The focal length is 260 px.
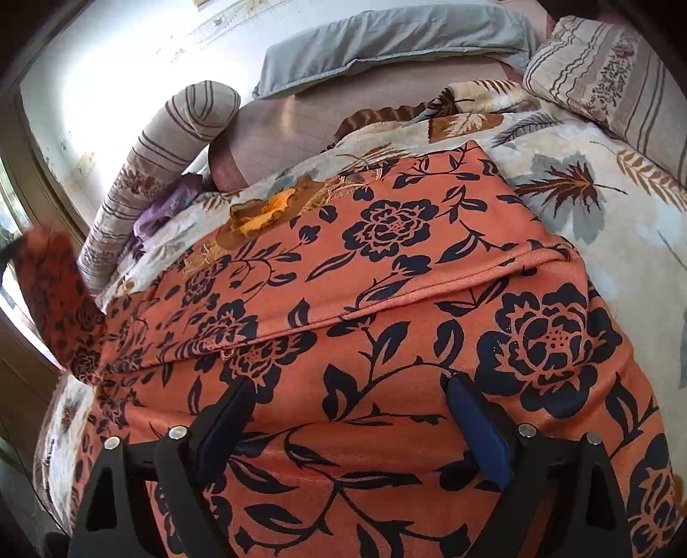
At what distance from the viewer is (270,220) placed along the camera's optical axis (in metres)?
0.269

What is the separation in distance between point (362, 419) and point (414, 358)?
0.119ft

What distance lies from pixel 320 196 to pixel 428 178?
0.371ft

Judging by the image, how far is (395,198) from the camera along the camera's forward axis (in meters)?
0.209

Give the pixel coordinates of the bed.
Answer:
(609,142)

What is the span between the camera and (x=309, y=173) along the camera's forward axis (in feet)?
1.235

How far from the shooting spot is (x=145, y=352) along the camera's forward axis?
0.210 m

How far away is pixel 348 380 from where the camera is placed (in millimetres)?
122

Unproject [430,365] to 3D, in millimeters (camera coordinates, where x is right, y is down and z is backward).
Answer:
(37, 29, -112)

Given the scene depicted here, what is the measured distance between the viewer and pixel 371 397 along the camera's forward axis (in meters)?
0.112

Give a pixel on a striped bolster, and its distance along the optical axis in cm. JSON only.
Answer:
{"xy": [171, 142], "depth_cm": 34.6}

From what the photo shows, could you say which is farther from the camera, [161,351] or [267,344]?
[161,351]

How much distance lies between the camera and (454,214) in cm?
16.8

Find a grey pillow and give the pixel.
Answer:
(386, 47)

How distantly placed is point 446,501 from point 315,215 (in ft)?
0.769

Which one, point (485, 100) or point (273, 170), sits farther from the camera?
point (273, 170)

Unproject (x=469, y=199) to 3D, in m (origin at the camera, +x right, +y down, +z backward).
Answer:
(0.090, -0.075, -0.170)

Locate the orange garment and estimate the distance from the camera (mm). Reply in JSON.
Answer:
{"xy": [386, 300], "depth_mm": 139}

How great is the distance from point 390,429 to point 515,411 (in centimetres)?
4.9

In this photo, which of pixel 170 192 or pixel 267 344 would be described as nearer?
pixel 267 344

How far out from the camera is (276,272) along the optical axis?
0.654 feet
